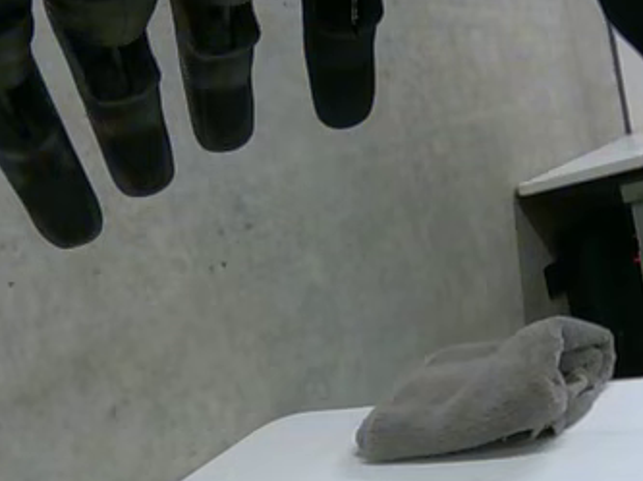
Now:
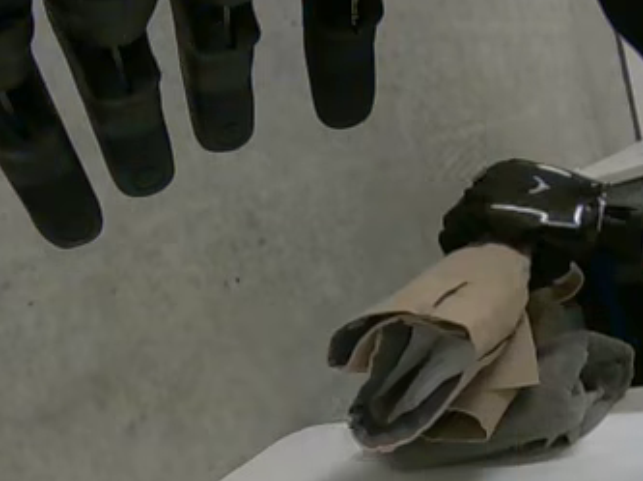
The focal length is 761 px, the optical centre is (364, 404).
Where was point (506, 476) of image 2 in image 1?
[490, 466]
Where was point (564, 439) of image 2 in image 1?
[550, 431]
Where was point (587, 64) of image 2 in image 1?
[580, 56]
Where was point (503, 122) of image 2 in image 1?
[494, 112]
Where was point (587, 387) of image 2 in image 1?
[568, 376]
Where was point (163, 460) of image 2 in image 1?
[144, 445]
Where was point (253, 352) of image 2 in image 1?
[238, 337]
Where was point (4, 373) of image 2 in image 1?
out of view
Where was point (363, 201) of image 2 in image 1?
[352, 188]
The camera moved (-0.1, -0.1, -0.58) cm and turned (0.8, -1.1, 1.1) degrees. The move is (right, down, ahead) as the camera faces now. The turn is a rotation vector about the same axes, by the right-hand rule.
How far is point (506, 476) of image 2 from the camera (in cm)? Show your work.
Same point in image 1: (490, 466)
Lens distortion: small
Without the rotation = (490, 466) rotated by (-0.8, 1.1, -1.1) degrees = (506, 474)
Disparity in y = 474 − 476 = -2 px, too small to triangulate
Depth ≈ 64.3 cm
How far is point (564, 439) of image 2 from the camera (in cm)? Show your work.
Same point in image 1: (550, 431)
Lens distortion: small
Without the rotation = (550, 431) rotated by (-0.8, 1.1, -1.1) degrees = (566, 438)
Disparity in x = 566 − 564 = 2 px, too small to triangulate
Depth ≈ 67.2 cm
